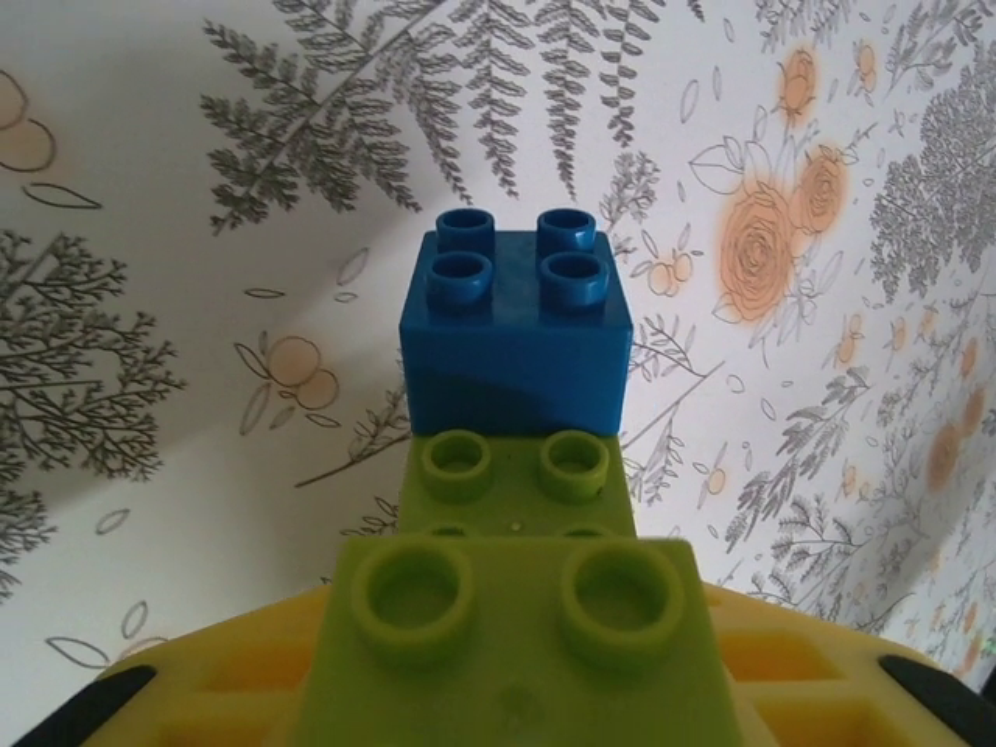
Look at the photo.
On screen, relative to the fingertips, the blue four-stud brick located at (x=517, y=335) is higher.
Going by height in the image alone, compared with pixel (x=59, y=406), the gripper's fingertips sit lower.
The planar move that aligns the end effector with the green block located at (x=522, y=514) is 1 mm to the right and 21 mm up.
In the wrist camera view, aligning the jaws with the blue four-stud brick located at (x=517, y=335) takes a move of 0 mm to the right and 42 mm up.
